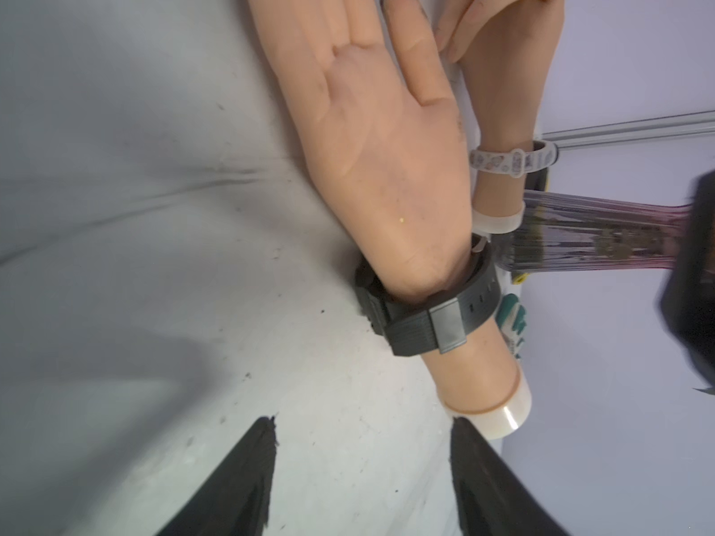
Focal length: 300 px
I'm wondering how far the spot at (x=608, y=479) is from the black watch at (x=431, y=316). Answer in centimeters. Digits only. 71.8
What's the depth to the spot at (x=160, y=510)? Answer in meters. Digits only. 0.098
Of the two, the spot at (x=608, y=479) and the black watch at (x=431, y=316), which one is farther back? spot at (x=608, y=479)
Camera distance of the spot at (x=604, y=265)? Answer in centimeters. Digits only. 34.3
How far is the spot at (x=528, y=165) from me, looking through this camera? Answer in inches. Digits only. 9.1
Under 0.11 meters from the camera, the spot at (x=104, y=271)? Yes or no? Yes
